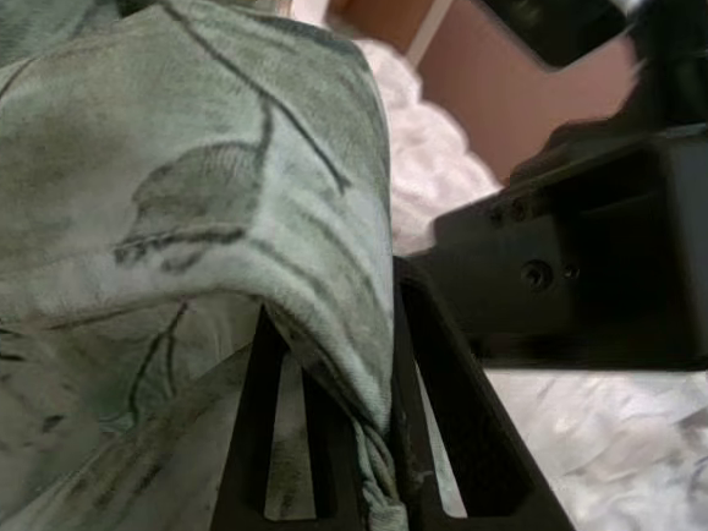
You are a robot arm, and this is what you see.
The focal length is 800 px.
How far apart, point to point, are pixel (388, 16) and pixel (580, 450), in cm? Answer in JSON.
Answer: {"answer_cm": 188}
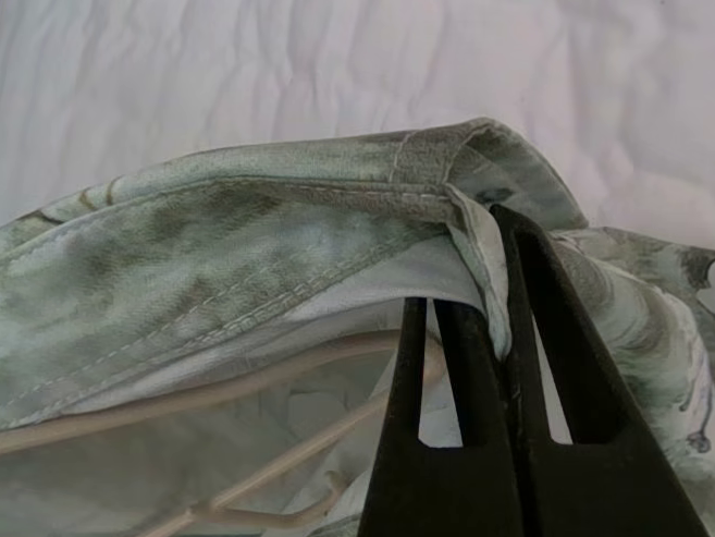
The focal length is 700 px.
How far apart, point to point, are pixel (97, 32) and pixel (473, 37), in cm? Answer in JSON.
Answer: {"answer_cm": 37}
